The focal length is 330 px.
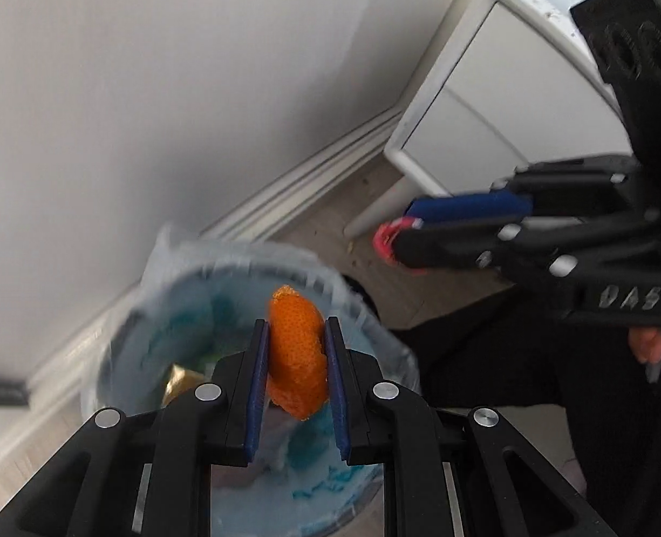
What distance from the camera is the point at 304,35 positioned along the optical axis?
24.3 centimetres

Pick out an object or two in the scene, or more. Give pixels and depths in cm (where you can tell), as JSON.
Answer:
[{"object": "white wall", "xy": [83, 57], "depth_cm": 11.2}, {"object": "bin", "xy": [170, 284]}, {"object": "orange peel", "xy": [298, 352], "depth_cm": 11.4}, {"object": "white table", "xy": [472, 73], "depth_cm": 24.7}]

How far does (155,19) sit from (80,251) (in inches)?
8.32

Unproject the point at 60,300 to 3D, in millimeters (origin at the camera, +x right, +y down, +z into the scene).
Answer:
(-276, 38, 255)

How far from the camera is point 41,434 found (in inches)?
13.49

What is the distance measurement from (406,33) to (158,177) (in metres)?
0.392

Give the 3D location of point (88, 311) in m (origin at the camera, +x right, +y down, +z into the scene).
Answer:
(-0.289, 0.056, 0.318)

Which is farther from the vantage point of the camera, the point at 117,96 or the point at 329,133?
the point at 329,133

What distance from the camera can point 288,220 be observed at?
0.535 meters

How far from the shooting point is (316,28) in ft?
0.805

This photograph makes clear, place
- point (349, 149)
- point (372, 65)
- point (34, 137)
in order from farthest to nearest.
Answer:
point (349, 149) → point (372, 65) → point (34, 137)

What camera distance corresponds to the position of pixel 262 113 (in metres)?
0.302

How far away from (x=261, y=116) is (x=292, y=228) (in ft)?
1.008

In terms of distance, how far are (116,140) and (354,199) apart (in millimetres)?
550

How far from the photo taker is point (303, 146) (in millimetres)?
453

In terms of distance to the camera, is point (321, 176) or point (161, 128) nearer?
point (161, 128)

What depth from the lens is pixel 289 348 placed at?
0.115 metres

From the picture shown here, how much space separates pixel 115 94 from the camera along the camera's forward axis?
0.498 ft
